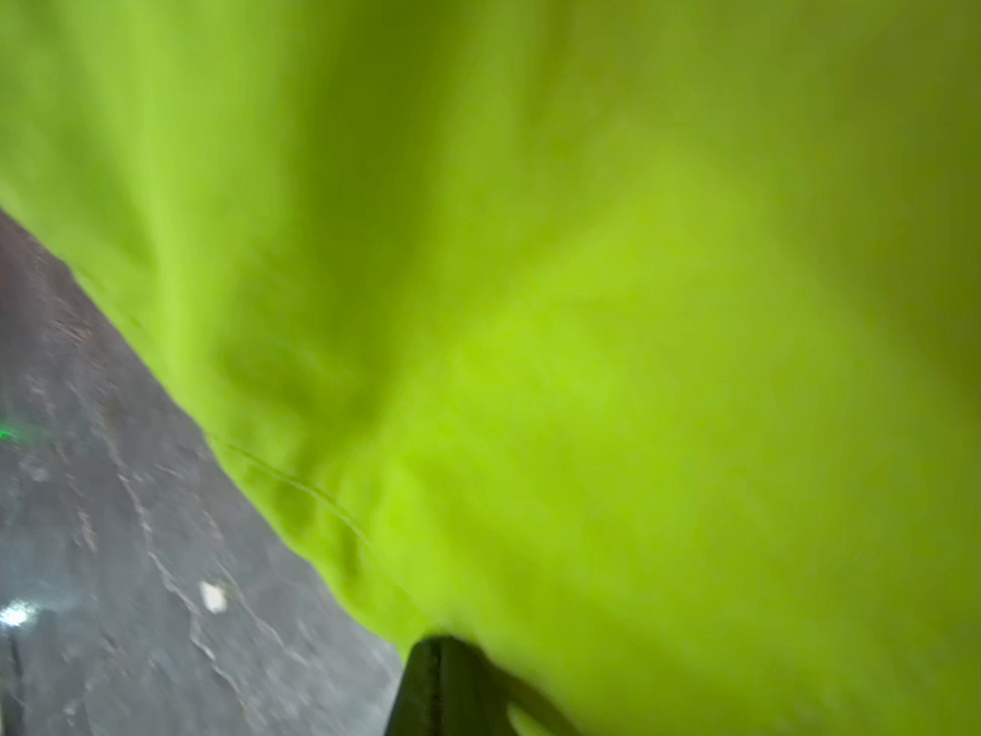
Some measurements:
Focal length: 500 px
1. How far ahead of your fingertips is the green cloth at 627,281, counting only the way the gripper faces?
0.016 m.
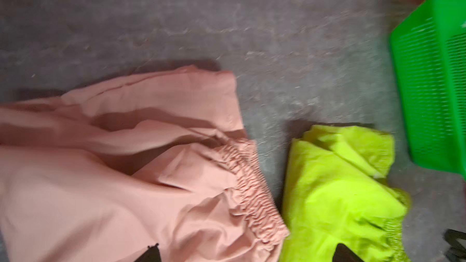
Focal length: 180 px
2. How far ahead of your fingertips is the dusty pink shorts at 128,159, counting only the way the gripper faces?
0.110 m.
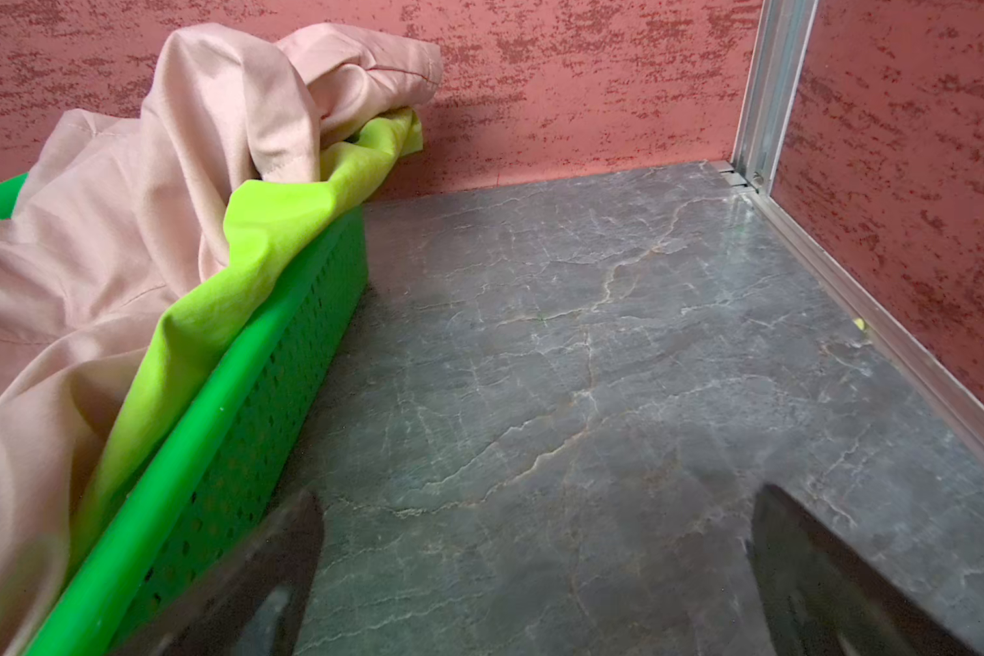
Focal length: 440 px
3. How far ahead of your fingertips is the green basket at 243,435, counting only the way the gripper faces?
0.065 m.
